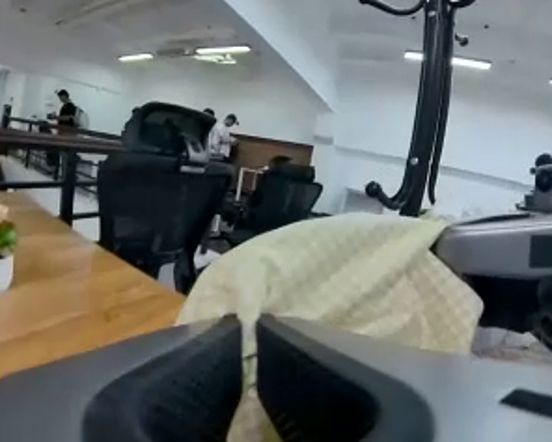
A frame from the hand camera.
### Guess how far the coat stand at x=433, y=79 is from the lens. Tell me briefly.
Roughly 38cm.

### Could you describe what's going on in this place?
This is a bright indoor room with white walls and ceiling lights, seen past a gripper's dark jaws with a pale yellow checked cloth just beyond them. A wooden tabletop is on the left, with black office chairs behind it and a black pole with curved hooks on the right. A few people are standing in the background near railings.

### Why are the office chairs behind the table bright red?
They aren't red; they're black.

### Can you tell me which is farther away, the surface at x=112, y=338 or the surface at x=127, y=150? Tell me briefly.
The surface at x=127, y=150 is more distant.

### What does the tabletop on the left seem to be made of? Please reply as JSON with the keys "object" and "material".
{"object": "tabletop", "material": "wood"}

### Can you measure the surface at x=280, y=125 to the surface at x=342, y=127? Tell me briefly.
Roughly 120cm in a straight line.

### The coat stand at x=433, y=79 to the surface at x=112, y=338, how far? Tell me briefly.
About 64cm, straight-line.

